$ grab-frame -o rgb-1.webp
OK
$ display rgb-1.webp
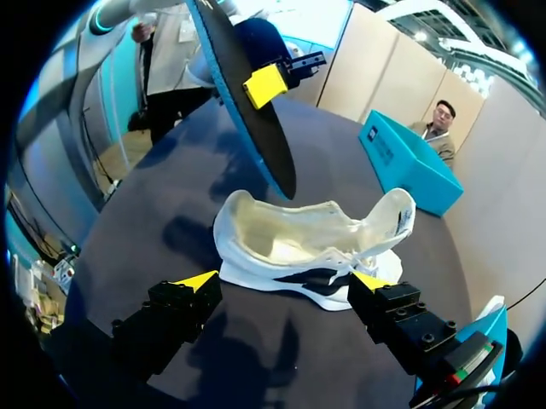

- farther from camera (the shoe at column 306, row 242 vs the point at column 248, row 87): The shoe at column 306, row 242.
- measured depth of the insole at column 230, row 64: 2.9 inches.
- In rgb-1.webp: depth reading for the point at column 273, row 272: 7.1 inches.
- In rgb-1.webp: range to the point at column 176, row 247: 9.1 inches.
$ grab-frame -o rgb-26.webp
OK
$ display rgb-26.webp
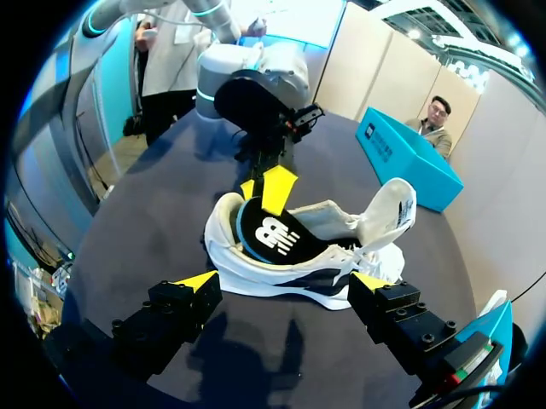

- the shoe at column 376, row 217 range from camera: 7.0 inches.
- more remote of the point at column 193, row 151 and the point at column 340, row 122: The point at column 340, row 122.
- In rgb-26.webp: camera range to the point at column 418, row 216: 16.2 inches.
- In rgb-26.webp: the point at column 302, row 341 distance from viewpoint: 7.1 inches.
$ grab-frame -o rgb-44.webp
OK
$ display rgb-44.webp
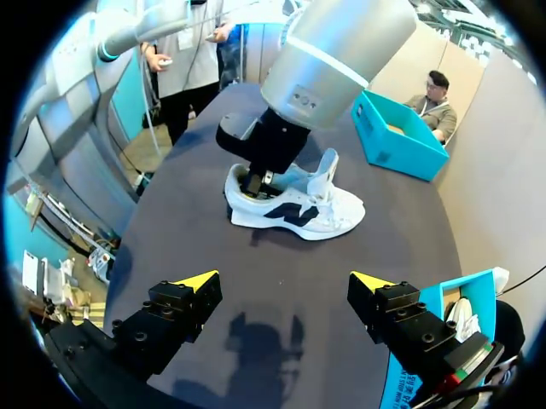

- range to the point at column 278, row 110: 6.3 inches.
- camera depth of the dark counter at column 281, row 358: 9.2 inches.
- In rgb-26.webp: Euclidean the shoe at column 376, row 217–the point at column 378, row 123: 18.8 inches.
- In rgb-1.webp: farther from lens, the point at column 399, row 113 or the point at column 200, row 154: The point at column 399, row 113.
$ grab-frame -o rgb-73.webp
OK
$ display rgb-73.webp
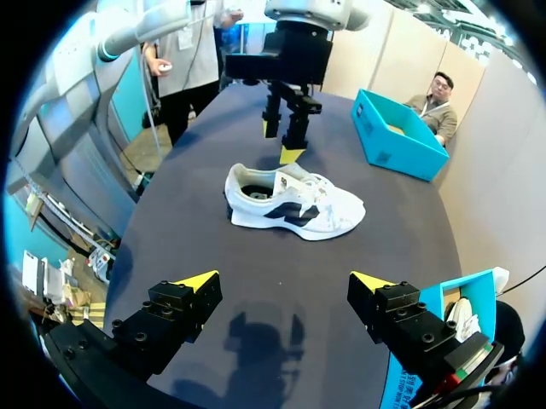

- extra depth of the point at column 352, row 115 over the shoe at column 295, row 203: 15.2 inches.
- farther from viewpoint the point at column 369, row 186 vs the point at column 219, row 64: The point at column 219, row 64.
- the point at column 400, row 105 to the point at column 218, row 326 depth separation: 14.0 inches.
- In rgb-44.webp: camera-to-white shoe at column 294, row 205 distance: 12.3 inches.
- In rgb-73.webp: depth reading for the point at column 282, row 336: 10.2 inches.
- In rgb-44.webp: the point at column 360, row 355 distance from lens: 9.4 inches.
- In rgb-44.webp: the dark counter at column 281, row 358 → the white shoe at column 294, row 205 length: 11.1 inches.
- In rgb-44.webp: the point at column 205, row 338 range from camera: 9.3 inches.
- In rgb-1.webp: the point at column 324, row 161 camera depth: 18.4 inches.
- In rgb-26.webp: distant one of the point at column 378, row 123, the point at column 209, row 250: The point at column 378, row 123.
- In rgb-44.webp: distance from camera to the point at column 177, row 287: 3.0 inches.
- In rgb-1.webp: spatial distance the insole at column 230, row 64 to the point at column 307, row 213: 6.6 inches.
